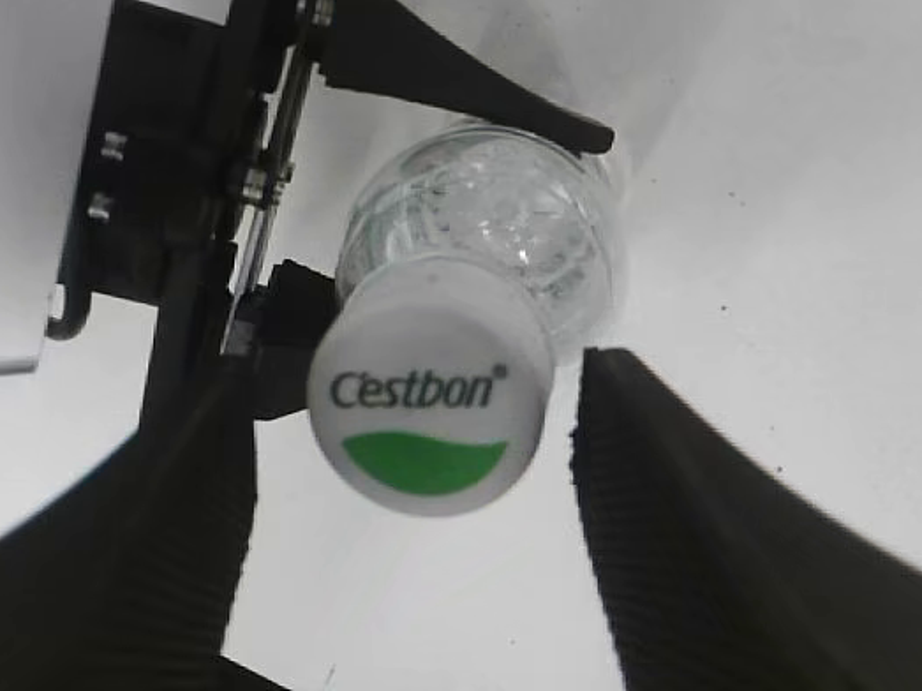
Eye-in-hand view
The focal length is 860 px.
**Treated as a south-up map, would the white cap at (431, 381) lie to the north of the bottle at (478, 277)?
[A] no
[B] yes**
B

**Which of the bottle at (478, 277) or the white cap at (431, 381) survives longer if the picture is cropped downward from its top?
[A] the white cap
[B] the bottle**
A

